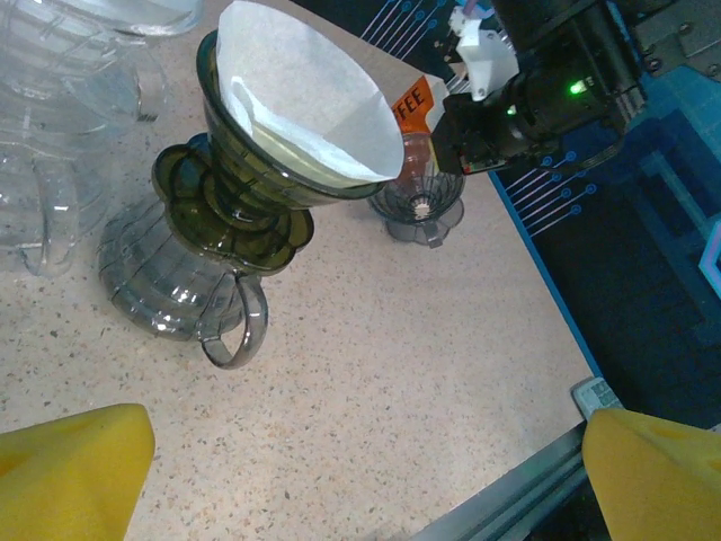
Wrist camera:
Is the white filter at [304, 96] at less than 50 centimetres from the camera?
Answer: Yes.
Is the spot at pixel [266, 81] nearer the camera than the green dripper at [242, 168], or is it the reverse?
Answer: Looks like the green dripper at [242, 168].
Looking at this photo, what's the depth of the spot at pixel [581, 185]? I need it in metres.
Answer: Roughly 0.786 metres.
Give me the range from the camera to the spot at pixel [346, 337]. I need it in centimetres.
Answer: 39.7 centimetres.
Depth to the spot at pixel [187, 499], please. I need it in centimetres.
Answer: Approximately 25.2 centimetres.
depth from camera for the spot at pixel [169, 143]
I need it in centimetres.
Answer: The camera is 37.5 centimetres from the spot at pixel [169, 143].
